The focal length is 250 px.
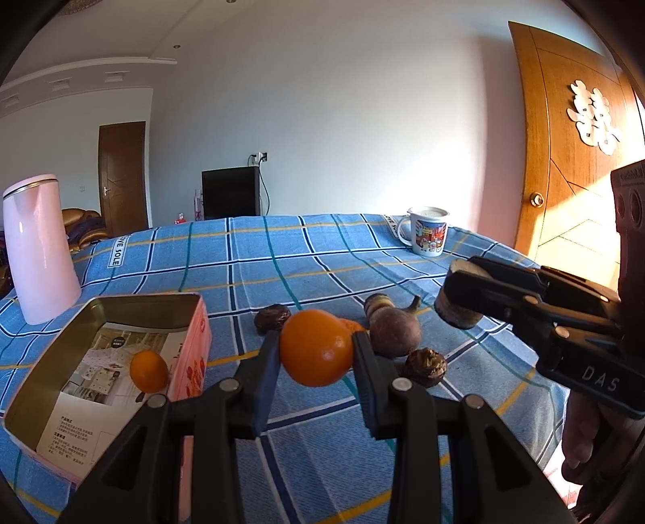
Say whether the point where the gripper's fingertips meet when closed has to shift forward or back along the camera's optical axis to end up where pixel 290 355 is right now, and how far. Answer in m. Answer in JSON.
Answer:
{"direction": "back", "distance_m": 0.026}

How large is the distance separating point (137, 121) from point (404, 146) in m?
4.304

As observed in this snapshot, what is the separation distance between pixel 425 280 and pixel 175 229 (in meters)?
0.471

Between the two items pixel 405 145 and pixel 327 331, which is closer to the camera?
pixel 327 331

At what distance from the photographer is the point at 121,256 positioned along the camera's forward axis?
0.362 metres

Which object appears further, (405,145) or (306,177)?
(306,177)

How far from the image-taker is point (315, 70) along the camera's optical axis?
3.899 ft

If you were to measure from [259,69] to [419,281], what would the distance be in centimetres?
205.5

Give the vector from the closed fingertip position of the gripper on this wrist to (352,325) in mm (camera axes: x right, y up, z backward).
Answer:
(32, -8, -77)

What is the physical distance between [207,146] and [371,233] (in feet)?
7.484

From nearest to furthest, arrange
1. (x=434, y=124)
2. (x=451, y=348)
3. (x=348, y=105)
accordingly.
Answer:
1. (x=451, y=348)
2. (x=434, y=124)
3. (x=348, y=105)

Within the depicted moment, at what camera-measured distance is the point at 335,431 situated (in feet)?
0.469

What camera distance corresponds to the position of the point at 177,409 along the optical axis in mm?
66

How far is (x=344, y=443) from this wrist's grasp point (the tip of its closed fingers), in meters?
0.078

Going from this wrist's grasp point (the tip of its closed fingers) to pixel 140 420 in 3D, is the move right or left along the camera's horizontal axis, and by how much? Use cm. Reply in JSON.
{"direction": "left", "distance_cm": 5.5}

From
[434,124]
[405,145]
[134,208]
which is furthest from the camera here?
[134,208]

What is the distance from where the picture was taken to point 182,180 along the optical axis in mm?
2554

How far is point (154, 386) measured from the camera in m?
0.146

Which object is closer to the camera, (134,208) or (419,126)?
(419,126)

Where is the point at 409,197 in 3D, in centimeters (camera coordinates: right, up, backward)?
(49.2, 41.2, -118.1)

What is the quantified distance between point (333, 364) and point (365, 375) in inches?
0.75

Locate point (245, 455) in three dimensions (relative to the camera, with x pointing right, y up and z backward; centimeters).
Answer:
(-4.4, -11.3, -12.1)

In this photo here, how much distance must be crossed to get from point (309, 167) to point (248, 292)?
1.362 metres

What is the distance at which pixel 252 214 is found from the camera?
167.4 centimetres

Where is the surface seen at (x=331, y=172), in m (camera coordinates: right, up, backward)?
(0.097, 0.626, -1.402)

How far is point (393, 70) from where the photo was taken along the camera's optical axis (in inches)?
36.91

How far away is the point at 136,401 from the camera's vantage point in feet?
0.459
